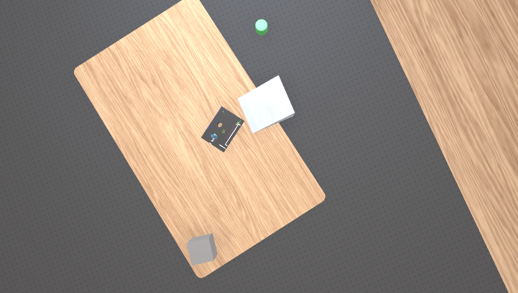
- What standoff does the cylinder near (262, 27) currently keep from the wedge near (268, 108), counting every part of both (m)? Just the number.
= 0.098
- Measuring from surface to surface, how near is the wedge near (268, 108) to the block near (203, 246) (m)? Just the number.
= 0.207
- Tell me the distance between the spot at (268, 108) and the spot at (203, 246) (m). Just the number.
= 0.279
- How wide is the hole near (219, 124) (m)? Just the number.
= 0.010
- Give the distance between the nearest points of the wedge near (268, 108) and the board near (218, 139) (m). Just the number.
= 0.005
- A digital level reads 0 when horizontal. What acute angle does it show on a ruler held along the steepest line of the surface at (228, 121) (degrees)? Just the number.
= 0
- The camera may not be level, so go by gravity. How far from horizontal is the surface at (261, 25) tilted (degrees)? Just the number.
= 0
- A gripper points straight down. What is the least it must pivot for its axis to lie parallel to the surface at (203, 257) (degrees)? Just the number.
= 90
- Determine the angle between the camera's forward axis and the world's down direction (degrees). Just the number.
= 4
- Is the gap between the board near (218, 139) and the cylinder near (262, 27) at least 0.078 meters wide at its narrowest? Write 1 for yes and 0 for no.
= 1
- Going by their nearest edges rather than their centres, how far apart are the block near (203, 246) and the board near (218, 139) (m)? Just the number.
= 0.157
